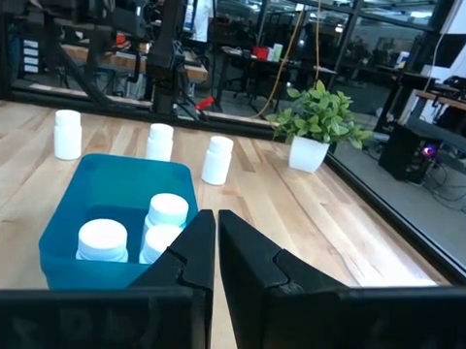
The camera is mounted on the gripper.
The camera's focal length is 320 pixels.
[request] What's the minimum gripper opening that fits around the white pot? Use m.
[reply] 0.062 metres.
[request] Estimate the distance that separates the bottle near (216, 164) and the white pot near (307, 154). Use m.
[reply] 0.207 metres.
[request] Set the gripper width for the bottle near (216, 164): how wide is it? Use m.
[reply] 0.039 metres.
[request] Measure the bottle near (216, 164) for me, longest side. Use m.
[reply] 0.076 metres.
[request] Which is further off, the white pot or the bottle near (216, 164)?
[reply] The white pot.
